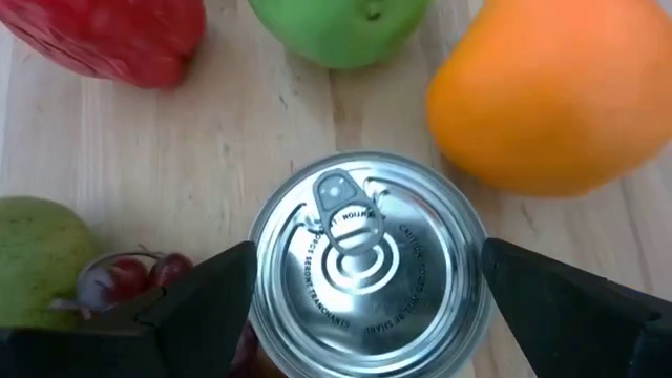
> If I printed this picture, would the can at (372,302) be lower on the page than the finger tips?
yes
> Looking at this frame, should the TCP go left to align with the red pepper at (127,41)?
yes
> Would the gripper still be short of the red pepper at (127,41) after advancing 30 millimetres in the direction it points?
yes
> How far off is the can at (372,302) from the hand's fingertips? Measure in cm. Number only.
1.7
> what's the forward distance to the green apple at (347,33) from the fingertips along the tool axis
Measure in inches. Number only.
1.4
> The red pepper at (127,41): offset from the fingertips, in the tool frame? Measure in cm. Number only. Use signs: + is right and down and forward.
[-9.1, -6.6, 4.4]
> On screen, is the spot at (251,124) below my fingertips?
no
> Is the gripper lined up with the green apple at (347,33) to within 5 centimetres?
no
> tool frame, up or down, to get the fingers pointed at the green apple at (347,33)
up
